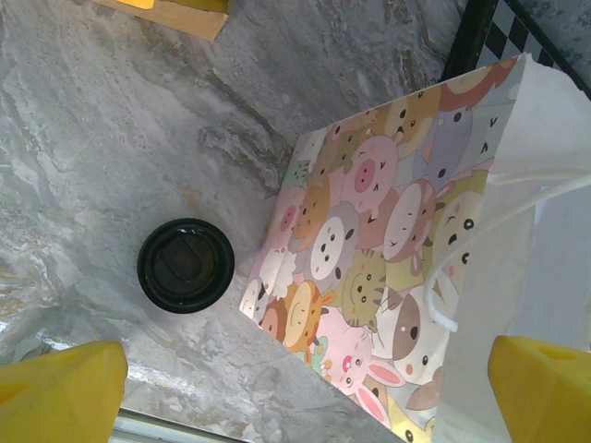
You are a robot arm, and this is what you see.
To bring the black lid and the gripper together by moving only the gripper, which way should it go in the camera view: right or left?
Left.
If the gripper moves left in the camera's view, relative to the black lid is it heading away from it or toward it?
Toward it.
